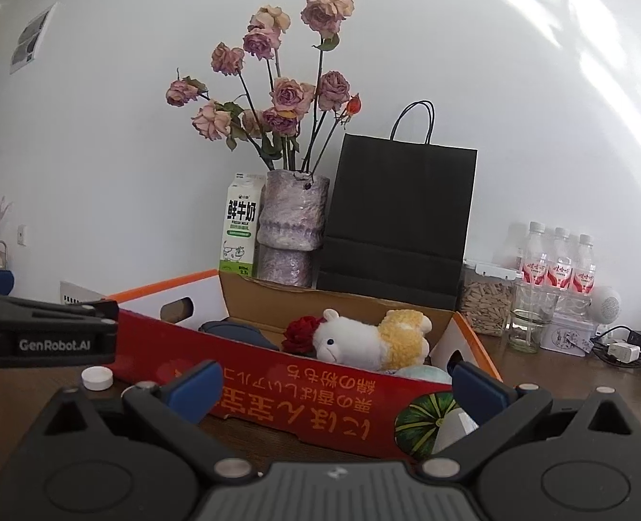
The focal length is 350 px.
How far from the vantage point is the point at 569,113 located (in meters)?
0.604

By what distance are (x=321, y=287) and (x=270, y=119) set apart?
0.321 m

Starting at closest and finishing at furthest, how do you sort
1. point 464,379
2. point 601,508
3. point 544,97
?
point 601,508, point 464,379, point 544,97

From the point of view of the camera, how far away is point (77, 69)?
0.995 metres

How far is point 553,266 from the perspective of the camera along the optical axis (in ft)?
1.994

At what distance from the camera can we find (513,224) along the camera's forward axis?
2.192ft

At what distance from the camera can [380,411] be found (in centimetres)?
22.1

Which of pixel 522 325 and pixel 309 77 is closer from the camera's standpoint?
pixel 522 325

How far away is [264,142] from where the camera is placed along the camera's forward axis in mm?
673

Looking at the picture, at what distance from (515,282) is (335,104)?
1.492 ft

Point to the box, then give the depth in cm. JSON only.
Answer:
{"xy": [290, 393], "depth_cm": 23.4}

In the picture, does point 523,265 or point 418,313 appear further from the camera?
point 523,265

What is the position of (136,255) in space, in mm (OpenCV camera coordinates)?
(-539, -20, 941)

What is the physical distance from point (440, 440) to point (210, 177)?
81.8 centimetres

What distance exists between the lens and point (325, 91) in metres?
0.570

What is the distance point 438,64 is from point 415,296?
0.518m

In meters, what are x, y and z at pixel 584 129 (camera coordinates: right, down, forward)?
(0.589, -0.309, 0.597)

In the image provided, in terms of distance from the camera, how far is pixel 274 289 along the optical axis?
47.7 cm
